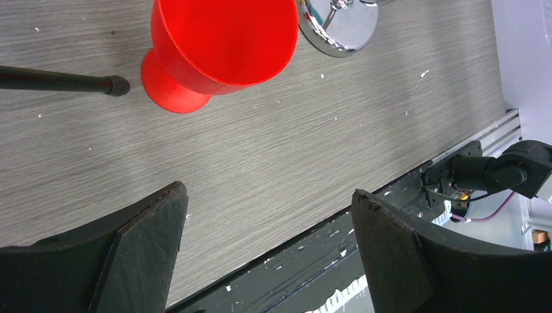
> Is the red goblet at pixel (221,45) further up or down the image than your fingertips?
up
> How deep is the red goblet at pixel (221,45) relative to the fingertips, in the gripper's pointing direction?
13.0 centimetres
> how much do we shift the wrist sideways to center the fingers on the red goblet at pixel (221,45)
left 4.0 centimetres
